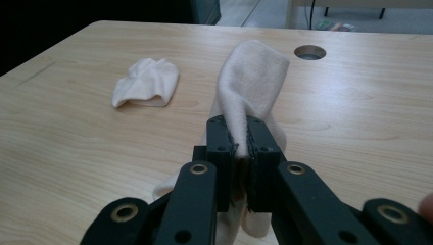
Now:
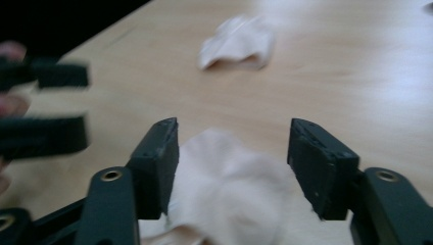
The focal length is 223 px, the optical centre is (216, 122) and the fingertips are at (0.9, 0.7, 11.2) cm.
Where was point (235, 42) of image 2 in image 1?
[142, 84]
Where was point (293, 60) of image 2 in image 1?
[192, 97]
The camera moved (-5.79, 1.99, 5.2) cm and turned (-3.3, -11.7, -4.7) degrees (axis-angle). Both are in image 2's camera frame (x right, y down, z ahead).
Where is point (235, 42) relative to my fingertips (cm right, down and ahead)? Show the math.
Same point in image 1: (142, 84)
Lens distortion: small
Without the rotation = (142, 84) rotated by (3.3, 11.7, 4.7) degrees = (193, 69)
Shift in x = 193 - 235 = -42 px
Pixels from centre = 193 - 216 = -23 px
Depth = (focal length · move right - pixels from centre · move ahead) / shift = (223 · (-5.79) - (-23) · 5.2) / (-42) = (-1291.17 - (-119.6)) / (-42) = -1171.57 / (-42) = 27.9 cm
Right of the camera = (x - centre x) · depth / focal length = (235 - 216) · 27.9 / 223 = 2.4 cm
Down from the camera = (y - centre y) · depth / focal length = (42 - 122) · 27.9 / 223 = -10.0 cm
From the fingertips = (right, down, depth) - fingertips = (2.4, -10.0, 27.9) - (0.9, 0.7, 11.2) = (1.5, -10.7, 16.7) cm
Between the fingers? no
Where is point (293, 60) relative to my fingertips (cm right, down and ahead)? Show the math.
Same point in image 1: (192, 97)
Lens distortion: small
Without the rotation = (192, 97) rotated by (3.3, 11.7, 4.7) degrees = (240, 84)
Shift in x = 240 - 293 = -53 px
Pixels from centre = 240 - 216 = 24 px
Depth = (focal length · move right - pixels from centre · move ahead) / shift = (223 · (-5.79) - 24 · 5.2) / (-53) = (-1291.17 - 124.8) / (-53) = -1415.97 / (-53) = 26.7 cm
Right of the camera ≈ 9.4 cm
Down from the camera ≈ -7.4 cm
From the fingertips = (right, down, depth) - fingertips = (9.4, -7.4, 26.7) - (0.9, 0.7, 11.2) = (8.5, -8.1, 15.5) cm
Between the fingers? no
